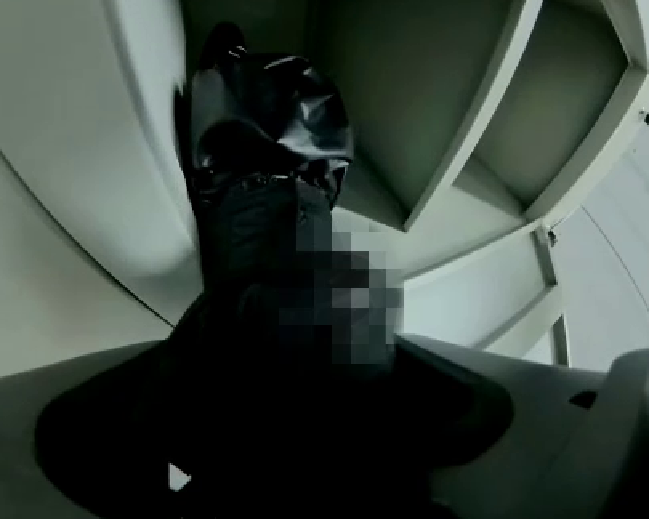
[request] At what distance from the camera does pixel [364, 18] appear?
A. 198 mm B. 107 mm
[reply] A.
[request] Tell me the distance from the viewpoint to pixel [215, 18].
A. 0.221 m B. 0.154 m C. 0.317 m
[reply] A.
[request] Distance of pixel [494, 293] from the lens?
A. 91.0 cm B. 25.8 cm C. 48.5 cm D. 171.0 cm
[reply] B.
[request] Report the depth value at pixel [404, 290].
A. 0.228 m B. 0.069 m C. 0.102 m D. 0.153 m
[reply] A.
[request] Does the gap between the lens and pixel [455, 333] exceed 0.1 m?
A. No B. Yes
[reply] B.
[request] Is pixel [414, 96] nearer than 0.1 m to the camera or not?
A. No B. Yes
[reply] A.
